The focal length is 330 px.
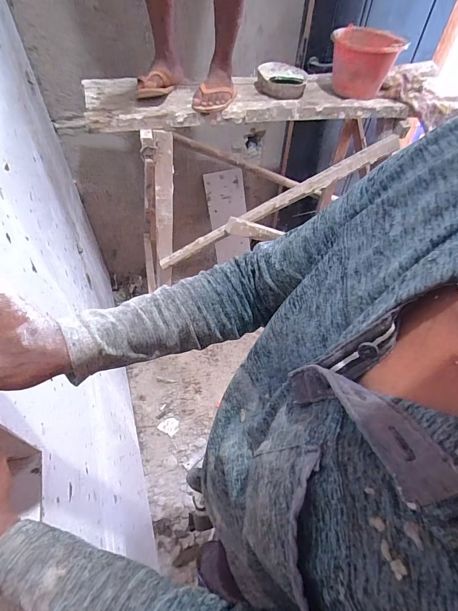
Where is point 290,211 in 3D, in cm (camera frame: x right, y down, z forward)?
(36.1, -54.6, 194.7)

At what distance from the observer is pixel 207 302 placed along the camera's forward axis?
0.376 metres

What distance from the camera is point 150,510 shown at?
123.5 cm

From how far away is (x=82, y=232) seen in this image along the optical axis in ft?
4.728

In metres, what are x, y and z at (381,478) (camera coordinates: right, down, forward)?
(0.078, 0.088, 0.165)

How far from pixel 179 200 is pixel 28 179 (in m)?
1.064

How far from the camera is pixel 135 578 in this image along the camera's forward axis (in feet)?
0.973

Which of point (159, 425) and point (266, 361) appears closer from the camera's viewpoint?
point (266, 361)

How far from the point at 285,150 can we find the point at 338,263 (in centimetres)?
169.5

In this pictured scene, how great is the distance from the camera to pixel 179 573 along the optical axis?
109.0cm

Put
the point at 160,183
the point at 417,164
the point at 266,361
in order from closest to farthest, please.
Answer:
the point at 417,164 → the point at 266,361 → the point at 160,183

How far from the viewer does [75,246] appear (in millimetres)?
1119

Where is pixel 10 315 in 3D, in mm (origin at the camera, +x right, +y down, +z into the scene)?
(-163, 8, 252)

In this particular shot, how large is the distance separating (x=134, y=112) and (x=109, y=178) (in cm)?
63.7

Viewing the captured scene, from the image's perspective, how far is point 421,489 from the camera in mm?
140

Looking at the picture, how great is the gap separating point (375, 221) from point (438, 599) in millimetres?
223

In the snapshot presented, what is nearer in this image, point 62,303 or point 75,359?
point 75,359

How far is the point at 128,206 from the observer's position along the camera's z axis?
68.48 inches

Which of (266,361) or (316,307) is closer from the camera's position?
(316,307)

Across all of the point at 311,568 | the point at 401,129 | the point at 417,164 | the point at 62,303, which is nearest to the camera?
the point at 311,568

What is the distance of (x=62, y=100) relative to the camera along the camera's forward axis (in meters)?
1.334

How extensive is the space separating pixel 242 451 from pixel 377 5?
170.7cm

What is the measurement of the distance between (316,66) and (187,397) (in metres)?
1.553
